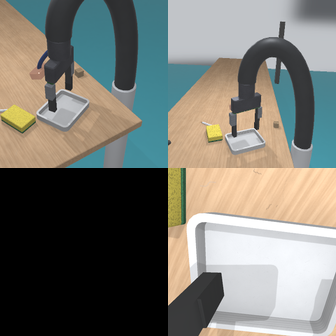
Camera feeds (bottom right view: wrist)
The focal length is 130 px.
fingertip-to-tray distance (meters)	0.039
